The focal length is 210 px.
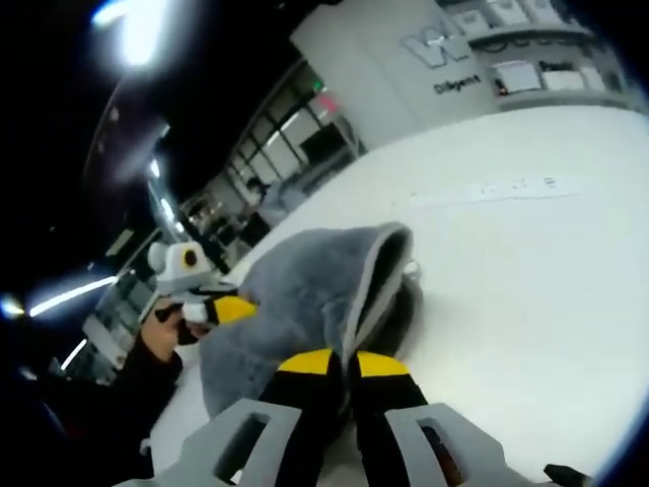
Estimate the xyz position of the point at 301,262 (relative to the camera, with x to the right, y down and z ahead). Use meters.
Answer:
(-0.025, 0.006, 0.147)

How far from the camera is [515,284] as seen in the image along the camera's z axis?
11.3 cm

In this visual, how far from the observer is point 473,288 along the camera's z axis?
0.14m

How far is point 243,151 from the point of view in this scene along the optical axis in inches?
184.46

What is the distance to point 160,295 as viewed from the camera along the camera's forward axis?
0.21m

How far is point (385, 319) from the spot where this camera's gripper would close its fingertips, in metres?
0.03

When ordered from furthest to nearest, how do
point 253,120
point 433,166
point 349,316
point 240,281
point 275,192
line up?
point 253,120 → point 275,192 → point 240,281 → point 433,166 → point 349,316

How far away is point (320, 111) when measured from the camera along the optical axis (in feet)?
9.99

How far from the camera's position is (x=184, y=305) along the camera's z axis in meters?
0.20

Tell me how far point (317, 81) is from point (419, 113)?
1.85m

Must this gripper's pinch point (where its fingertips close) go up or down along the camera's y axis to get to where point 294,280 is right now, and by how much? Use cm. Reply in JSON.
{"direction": "up", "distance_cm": 3.7}

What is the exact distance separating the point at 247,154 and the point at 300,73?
2.70 m

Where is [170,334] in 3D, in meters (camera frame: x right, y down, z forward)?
(-0.245, 0.118, 0.227)

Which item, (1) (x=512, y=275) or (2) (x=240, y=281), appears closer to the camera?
(1) (x=512, y=275)

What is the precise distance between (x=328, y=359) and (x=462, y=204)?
0.745 feet

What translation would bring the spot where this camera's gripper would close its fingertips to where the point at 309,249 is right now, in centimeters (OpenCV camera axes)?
(-3.1, -5.8, 1.9)

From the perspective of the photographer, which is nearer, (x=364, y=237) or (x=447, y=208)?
(x=364, y=237)

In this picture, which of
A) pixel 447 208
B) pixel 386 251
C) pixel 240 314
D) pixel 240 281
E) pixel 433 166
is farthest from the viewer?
pixel 240 281

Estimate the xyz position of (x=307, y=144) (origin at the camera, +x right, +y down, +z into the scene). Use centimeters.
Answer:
(-54.1, -190.9, 340.8)

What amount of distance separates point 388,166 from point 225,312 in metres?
0.52

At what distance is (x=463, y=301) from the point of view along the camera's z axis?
0.436 ft

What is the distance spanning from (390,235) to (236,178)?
21.258 feet

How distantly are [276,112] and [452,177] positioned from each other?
435.2 centimetres

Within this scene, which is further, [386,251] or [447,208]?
[447,208]

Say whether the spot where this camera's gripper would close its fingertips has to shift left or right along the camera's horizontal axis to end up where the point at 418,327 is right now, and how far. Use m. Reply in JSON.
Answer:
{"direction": "right", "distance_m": 0.046}

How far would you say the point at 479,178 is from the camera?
0.24m

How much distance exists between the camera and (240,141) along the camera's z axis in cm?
429.7
